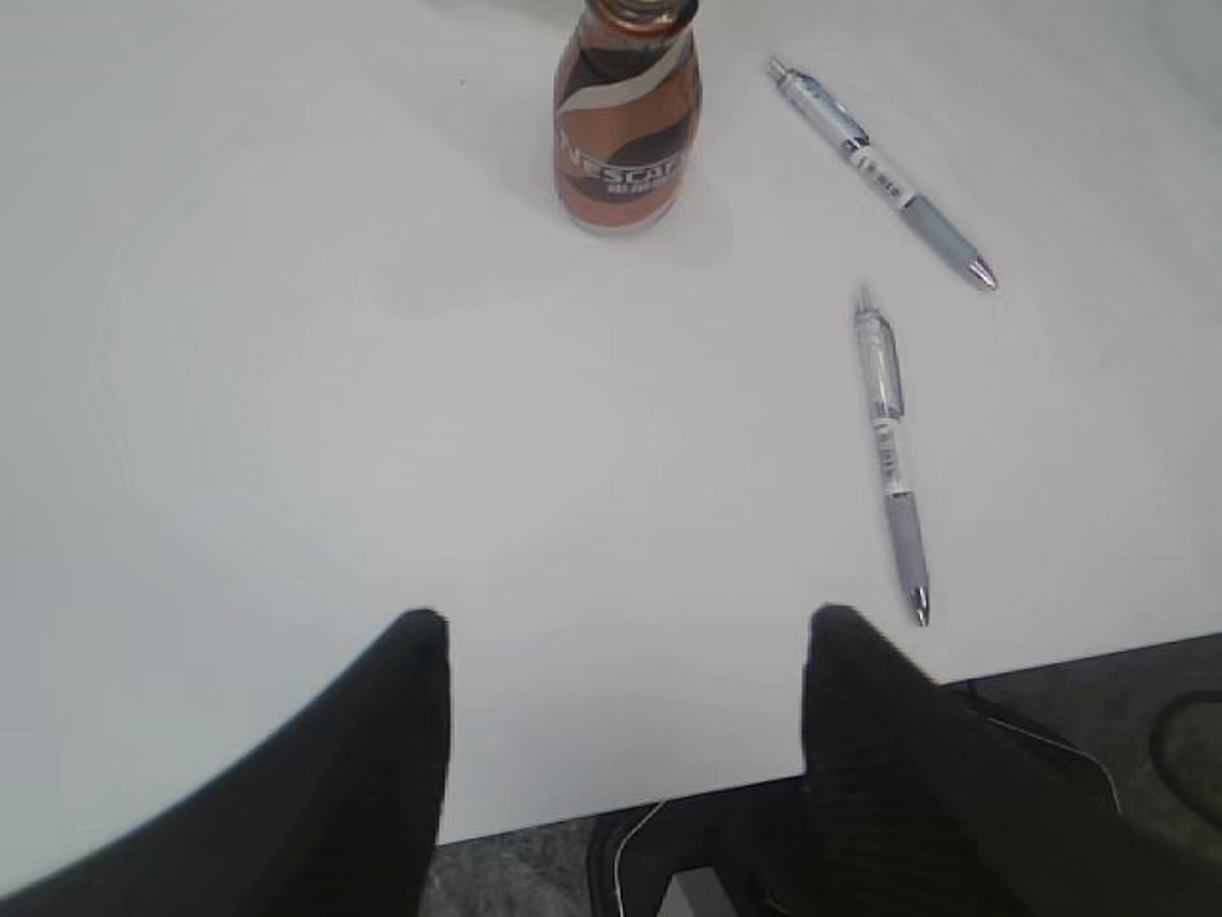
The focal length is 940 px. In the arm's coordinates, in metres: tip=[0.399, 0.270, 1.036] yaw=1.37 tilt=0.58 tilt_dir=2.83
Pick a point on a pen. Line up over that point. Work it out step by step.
Pen: at (799, 86)
Where the gripper would land: (572, 642)
Gap right in the image: about 0.101 m
Gap up in the image: about 0.255 m
Image right, in the arm's axes = (cos(yaw), sin(yaw)) = (cos(1.37), sin(1.37)) = (0.199, 0.980)
Image up, in the arm's axes = (-sin(yaw), cos(yaw)) = (-0.980, 0.199)
Move = gap right * image right + gap up * image up = 0.101 * (0.199, 0.980) + 0.255 * (-0.980, 0.199) = (-0.230, 0.150) m
Target = tip + move = (0.399, 0.270) + (-0.230, 0.150) = (0.169, 0.420) m
Length of the move = sqrt((-0.230)^2 + 0.150^2) = 0.275 m
Lined up before moving (within 0.02 m)? 0.275 >= 0.02, so no
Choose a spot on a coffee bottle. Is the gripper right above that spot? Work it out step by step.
Coffee bottle: at (631, 71)
Where the gripper would land: (572, 642)
Gap right in the image: about 0.014 m
Gap up in the image: about 0.189 m
Image right, in the arm's axes = (cos(yaw), sin(yaw)) = (cos(1.37), sin(1.37)) = (0.199, 0.980)
Image up, in the arm's axes = (-sin(yaw), cos(yaw)) = (-0.980, 0.199)
Move = gap right * image right + gap up * image up = 0.014 * (0.199, 0.980) + 0.189 * (-0.980, 0.199) = (-0.182, 0.051) m
Target = tip + move = (0.399, 0.270) + (-0.182, 0.051) = (0.217, 0.321) m
Length of the move = sqrt((-0.182)^2 + 0.051^2) = 0.189 m
Lined up (within 0.02 m)? 0.189 >= 0.02, so no
